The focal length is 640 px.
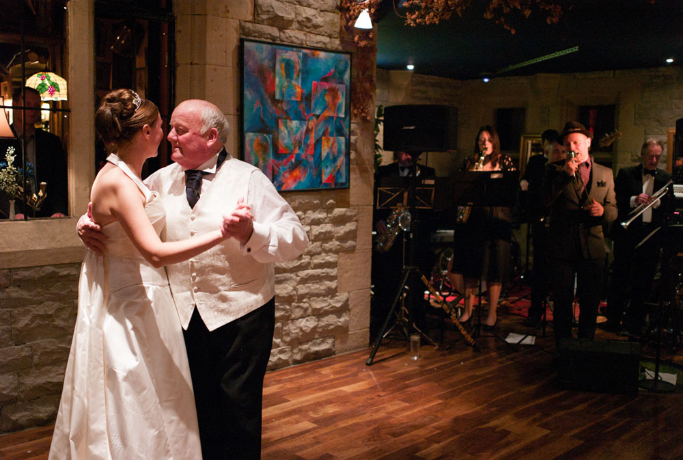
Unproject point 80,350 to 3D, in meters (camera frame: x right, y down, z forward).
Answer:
(-0.93, 0.43, 2.27)

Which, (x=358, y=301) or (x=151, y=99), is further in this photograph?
(x=358, y=301)

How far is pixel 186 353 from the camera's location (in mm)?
2475

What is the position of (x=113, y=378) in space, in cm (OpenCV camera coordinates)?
(-79, 52, 222)

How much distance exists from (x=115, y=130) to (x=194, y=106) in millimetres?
316

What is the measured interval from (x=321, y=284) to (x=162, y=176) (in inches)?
97.7

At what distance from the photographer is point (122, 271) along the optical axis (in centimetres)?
231

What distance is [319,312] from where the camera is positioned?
16.4ft

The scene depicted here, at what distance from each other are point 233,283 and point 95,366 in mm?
578

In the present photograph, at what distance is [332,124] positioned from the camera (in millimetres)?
4926

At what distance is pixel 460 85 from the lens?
10734mm

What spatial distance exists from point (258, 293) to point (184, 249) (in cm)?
45

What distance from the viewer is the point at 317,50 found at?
4.78 metres

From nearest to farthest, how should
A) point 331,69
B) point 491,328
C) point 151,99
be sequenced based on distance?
1. point 151,99
2. point 331,69
3. point 491,328

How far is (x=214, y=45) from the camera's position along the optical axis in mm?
4172

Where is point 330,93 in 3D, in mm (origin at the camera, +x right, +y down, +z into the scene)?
(-81, -1046, 4891)

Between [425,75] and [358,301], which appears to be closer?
[358,301]

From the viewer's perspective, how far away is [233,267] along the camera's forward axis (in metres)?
2.48

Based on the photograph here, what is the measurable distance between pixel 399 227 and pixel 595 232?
69.5 inches

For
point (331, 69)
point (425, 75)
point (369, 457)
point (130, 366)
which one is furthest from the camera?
point (425, 75)

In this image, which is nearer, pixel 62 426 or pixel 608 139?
pixel 62 426

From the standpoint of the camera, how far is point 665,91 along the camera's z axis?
8.46 metres

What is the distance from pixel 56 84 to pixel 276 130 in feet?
4.94
